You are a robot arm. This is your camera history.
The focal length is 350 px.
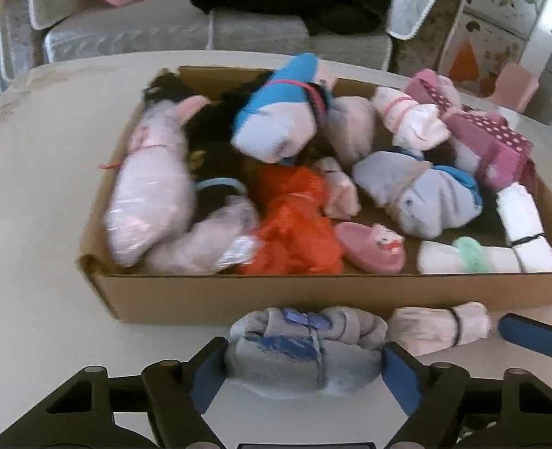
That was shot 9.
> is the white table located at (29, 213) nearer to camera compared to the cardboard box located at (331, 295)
no
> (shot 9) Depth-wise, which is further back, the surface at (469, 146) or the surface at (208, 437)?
the surface at (469, 146)
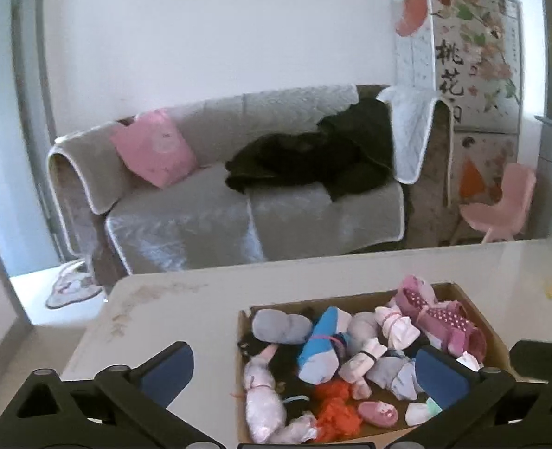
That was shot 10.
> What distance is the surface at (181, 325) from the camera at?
0.539 m
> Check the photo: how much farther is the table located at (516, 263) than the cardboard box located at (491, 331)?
0.219 m
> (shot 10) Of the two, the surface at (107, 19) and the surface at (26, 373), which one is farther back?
the surface at (107, 19)
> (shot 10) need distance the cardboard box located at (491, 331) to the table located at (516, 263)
0.311 m
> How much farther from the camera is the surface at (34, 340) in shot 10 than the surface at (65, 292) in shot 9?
1.086 m
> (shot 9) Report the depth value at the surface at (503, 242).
0.204 m
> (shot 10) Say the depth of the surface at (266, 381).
0.340 m
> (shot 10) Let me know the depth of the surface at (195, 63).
1.705 m
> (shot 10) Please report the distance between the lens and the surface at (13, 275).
1.930 m
